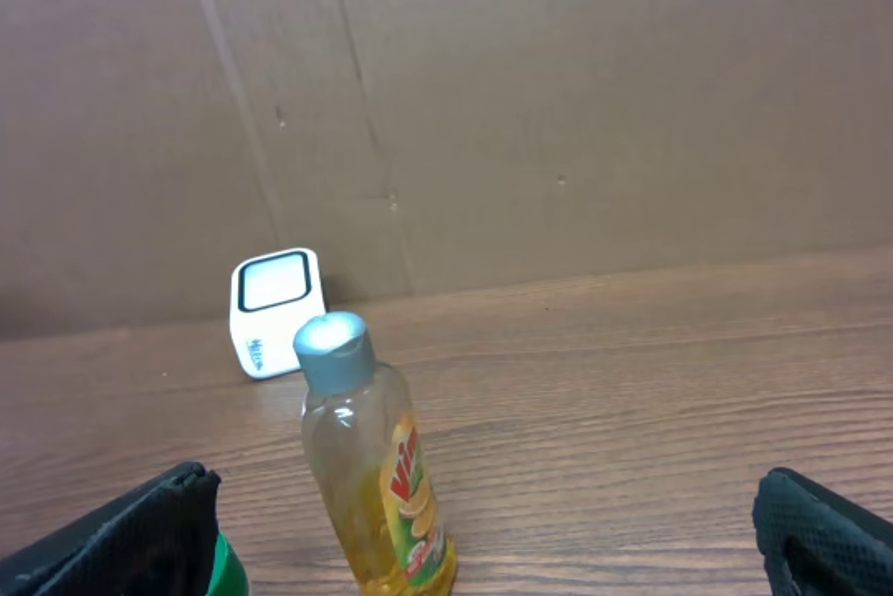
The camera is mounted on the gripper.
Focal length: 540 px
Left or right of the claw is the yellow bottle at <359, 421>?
Left.
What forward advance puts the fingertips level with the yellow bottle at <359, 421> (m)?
Approximately 0.113m.
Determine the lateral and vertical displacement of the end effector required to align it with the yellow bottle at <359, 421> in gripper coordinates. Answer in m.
Left by 0.060m; down by 0.072m.
